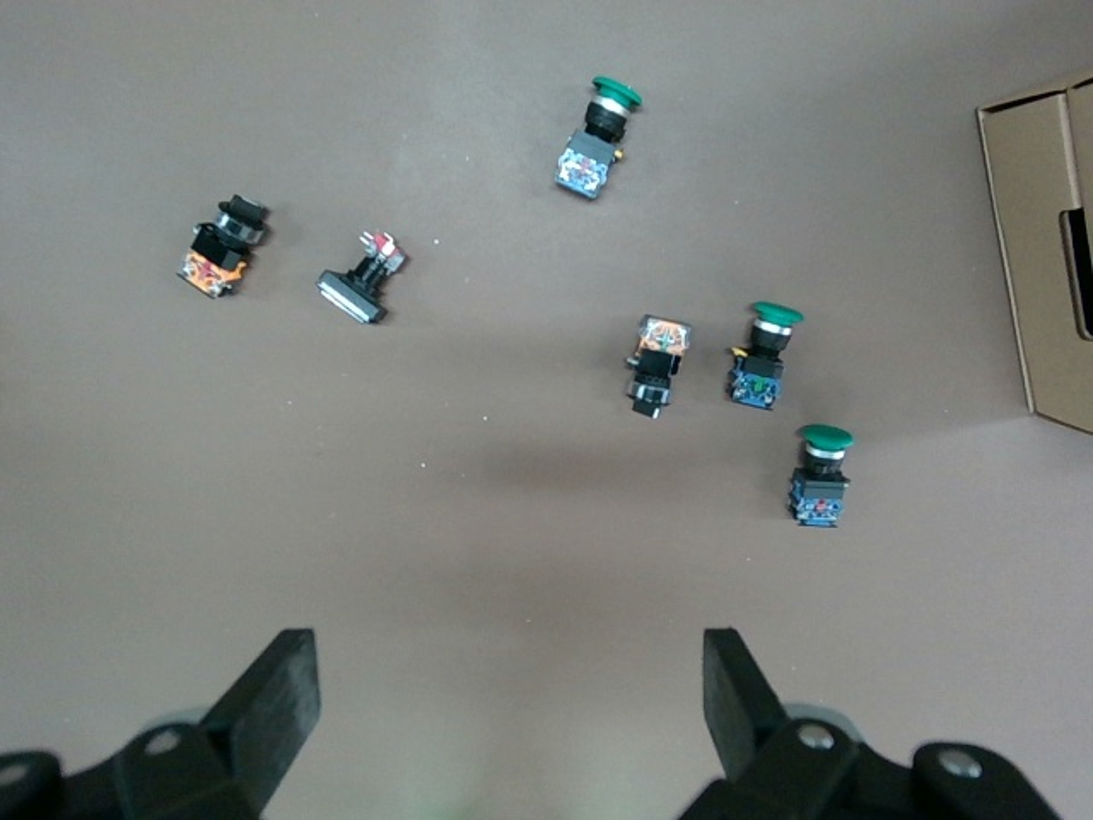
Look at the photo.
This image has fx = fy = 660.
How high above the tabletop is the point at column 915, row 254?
0.0 centimetres
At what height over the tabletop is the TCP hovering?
38.4 centimetres
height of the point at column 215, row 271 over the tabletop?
2.6 centimetres
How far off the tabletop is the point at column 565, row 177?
2.4 centimetres
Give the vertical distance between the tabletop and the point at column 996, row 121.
2.0 centimetres
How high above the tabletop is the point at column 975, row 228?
0.0 centimetres
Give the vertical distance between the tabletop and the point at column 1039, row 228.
4.5 centimetres
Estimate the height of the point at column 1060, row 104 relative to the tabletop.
8.0 centimetres
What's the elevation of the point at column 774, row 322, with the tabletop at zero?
2.8 centimetres
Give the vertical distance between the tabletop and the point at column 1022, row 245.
2.7 centimetres
